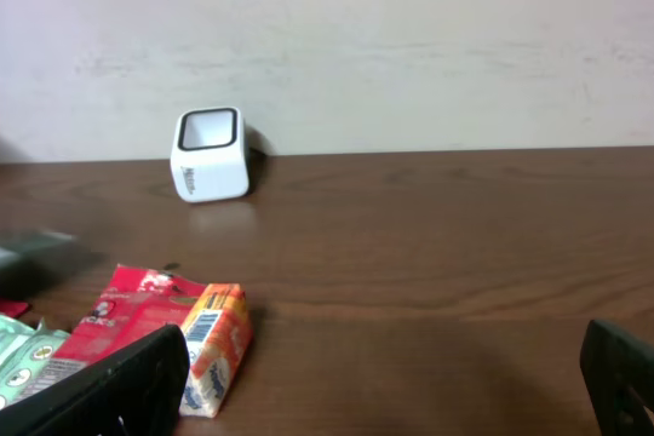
Question: The distance from the gripper fingertips to the pale green packet is what?
Answer: 313 mm.

